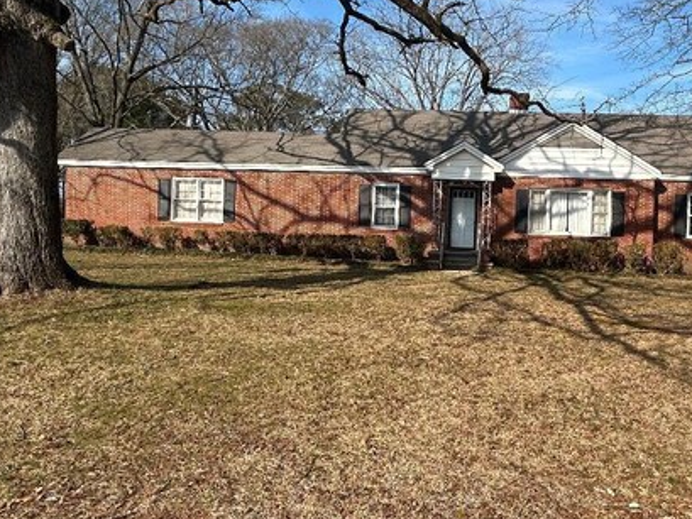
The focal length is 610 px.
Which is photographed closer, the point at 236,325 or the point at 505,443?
the point at 505,443

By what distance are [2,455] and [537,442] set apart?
11.4 ft

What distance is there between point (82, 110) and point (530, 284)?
29410mm

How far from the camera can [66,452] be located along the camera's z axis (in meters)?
4.21

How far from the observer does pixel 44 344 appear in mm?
6922

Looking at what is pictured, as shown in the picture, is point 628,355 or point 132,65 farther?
point 132,65

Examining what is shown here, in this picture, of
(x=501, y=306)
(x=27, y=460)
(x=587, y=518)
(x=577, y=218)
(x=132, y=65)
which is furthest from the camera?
(x=132, y=65)

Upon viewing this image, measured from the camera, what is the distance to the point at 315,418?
4.81m

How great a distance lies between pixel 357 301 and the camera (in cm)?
1010

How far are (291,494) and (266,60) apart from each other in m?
37.8

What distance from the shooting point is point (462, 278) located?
1378 cm

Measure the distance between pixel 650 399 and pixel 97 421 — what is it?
4.48 m

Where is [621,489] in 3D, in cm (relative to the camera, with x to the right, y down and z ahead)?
(165, 137, 359)

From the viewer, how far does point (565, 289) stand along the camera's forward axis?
12116 millimetres

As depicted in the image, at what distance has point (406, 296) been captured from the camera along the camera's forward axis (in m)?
10.8

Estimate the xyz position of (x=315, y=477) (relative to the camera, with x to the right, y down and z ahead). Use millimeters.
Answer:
(-166, 1297, 3799)

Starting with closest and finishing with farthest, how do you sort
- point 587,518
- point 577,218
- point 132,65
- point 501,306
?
point 587,518 → point 501,306 → point 577,218 → point 132,65

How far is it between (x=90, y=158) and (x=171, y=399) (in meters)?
18.0

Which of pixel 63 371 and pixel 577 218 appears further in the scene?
pixel 577 218

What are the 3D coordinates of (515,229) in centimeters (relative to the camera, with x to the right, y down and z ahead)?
(494, -89, 1739)

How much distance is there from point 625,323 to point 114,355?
6.63m

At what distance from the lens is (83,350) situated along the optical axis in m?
6.70

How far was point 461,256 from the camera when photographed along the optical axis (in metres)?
18.0
